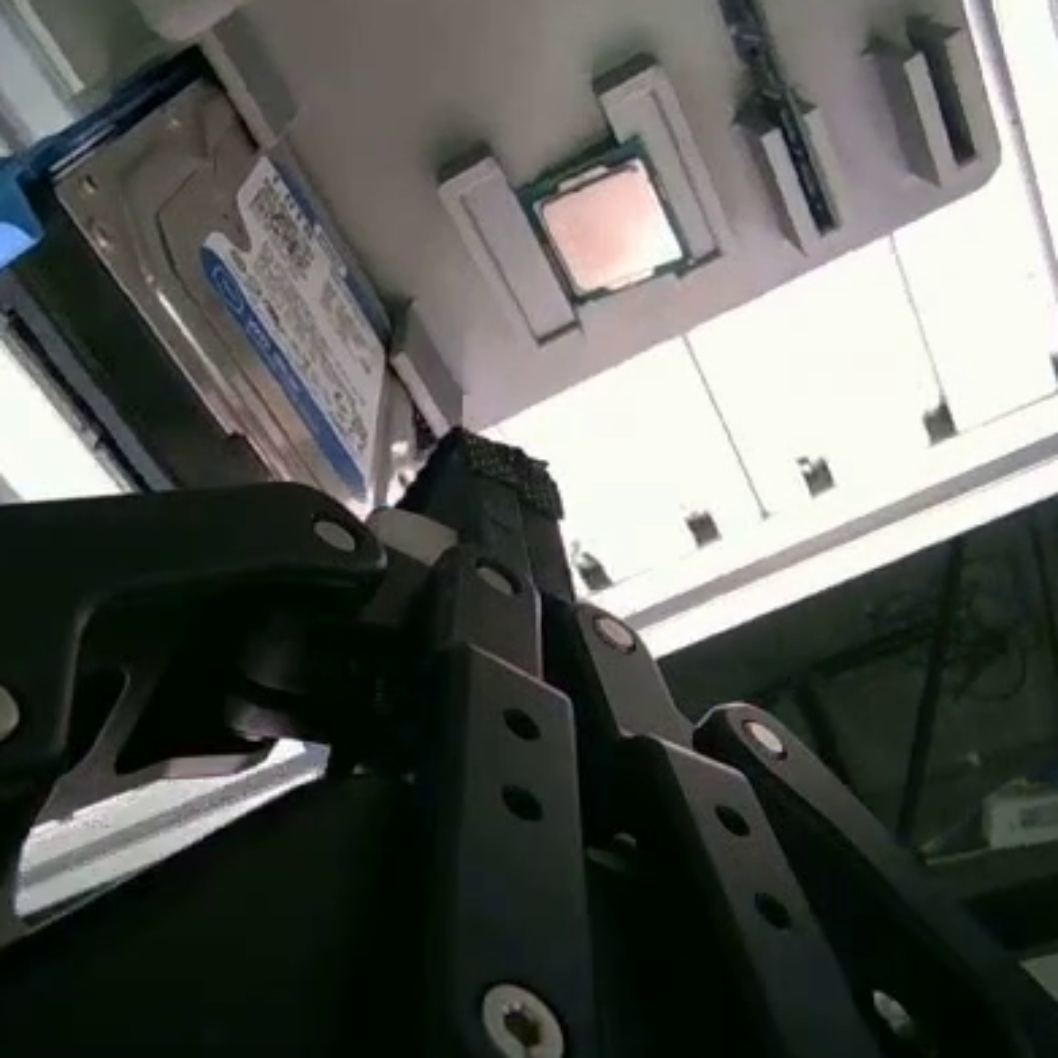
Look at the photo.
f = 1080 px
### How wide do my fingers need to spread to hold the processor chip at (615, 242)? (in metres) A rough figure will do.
0.03 metres.

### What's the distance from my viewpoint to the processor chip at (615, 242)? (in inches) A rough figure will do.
12 inches.

